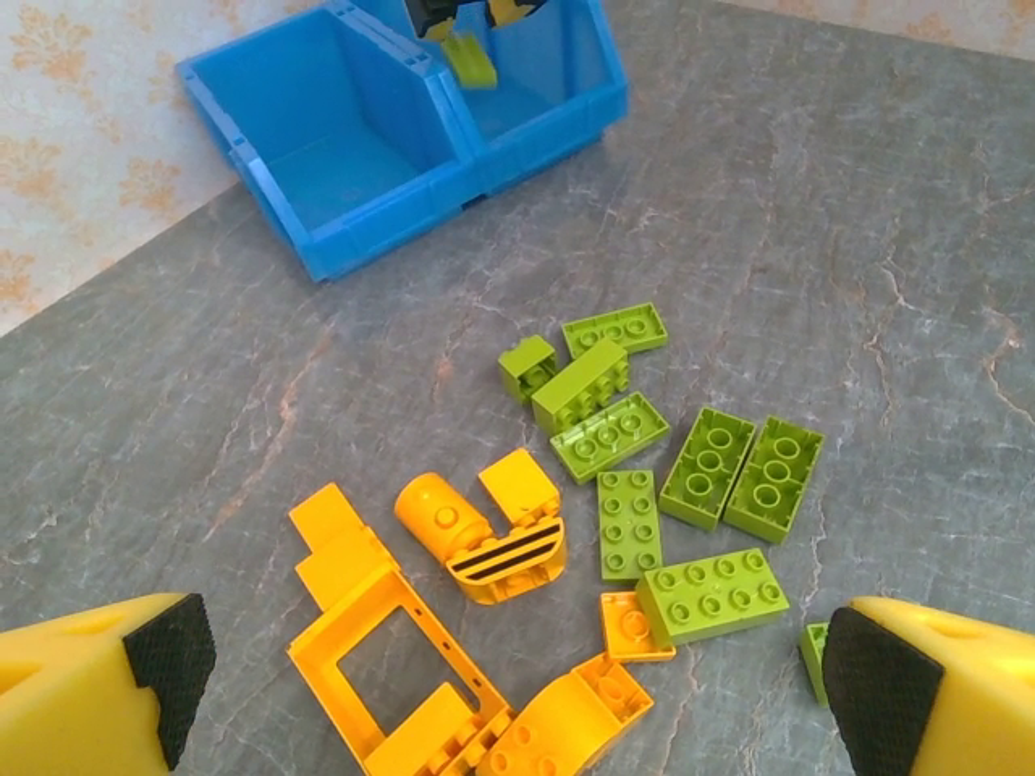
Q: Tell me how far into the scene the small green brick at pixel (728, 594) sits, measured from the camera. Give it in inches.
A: 11.8 inches.
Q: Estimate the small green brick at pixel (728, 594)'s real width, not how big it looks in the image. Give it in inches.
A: 1.3 inches.
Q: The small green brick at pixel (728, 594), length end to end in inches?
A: 2.6 inches.
